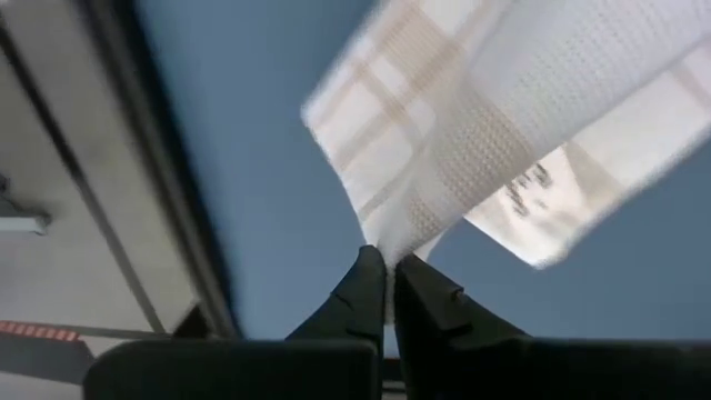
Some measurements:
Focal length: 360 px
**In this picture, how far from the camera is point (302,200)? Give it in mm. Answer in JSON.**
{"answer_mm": 207}

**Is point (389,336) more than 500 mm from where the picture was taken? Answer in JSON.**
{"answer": false}

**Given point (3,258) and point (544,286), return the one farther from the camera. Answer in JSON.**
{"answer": "point (3,258)"}

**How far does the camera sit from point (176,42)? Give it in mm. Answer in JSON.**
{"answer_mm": 176}

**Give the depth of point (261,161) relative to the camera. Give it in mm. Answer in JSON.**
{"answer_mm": 200}

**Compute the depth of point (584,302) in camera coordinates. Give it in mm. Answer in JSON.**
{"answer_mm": 209}

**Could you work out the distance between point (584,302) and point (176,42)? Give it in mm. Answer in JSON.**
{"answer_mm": 263}

